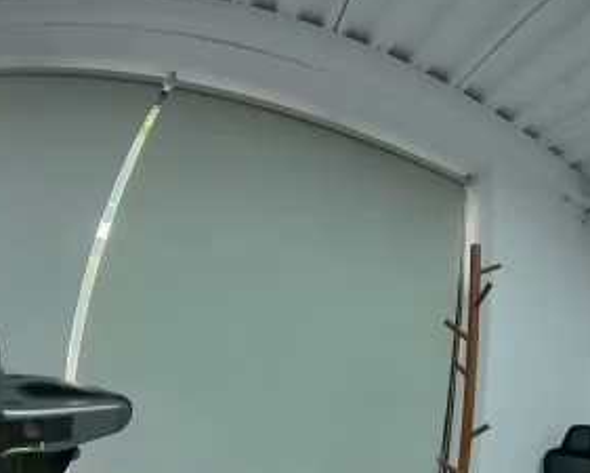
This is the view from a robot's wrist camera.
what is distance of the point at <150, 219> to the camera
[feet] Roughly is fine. 5 feet
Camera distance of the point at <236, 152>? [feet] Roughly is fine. 6 feet
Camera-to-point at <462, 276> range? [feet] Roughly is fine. 6 feet
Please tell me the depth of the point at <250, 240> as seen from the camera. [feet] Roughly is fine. 5 feet
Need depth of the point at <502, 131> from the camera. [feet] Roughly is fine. 6 feet
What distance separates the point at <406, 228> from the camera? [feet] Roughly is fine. 6 feet
